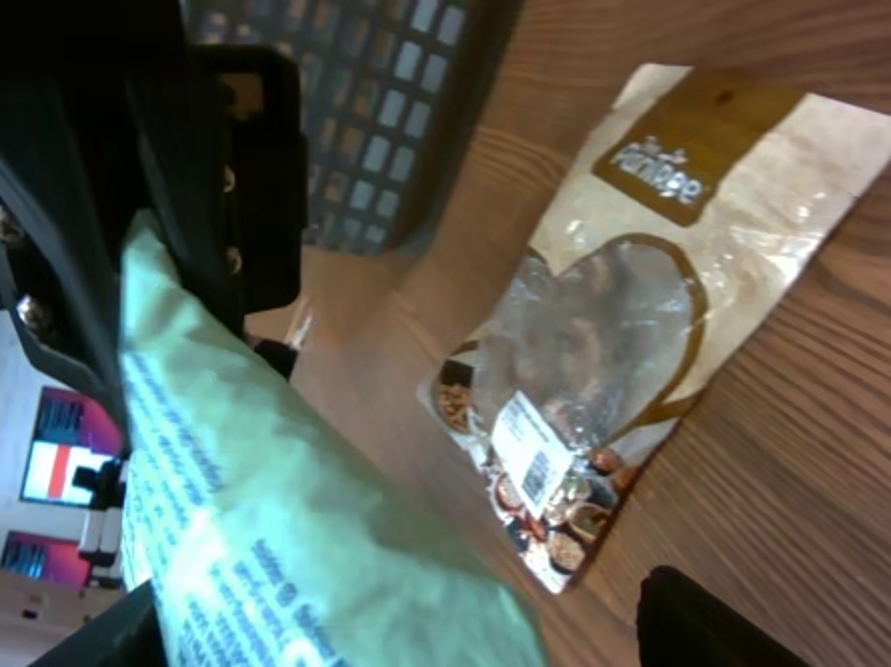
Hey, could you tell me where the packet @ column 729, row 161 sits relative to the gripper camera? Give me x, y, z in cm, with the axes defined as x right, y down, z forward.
(11.2, -7.6, 25.0)
